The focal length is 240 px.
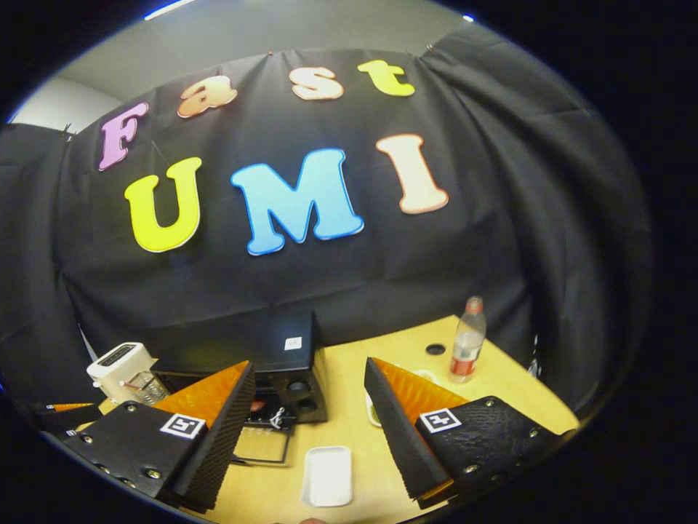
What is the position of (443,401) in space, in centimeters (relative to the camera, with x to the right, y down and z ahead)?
(5.0, 7.3, 8.6)

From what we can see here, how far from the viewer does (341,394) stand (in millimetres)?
428

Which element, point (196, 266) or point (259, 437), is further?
point (196, 266)

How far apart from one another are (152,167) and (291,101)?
523 mm

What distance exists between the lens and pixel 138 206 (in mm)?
499

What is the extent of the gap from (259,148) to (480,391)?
2.920ft

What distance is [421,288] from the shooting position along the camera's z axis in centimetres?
66.6

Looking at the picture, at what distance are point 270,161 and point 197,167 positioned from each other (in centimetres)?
22.8

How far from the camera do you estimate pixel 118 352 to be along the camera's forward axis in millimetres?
380

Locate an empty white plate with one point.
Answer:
(328, 455)

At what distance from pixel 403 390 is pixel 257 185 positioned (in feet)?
2.155

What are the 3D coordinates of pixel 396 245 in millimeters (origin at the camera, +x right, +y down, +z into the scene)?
(137, -52, 654)

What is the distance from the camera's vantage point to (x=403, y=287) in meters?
0.663

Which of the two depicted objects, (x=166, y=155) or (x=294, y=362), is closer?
(x=294, y=362)

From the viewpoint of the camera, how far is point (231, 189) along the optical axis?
57.6 centimetres

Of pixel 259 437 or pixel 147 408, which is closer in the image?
pixel 147 408

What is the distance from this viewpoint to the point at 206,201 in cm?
56.3

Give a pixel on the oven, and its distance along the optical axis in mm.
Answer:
(281,357), 328 mm

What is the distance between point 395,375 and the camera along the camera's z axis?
0.119 m
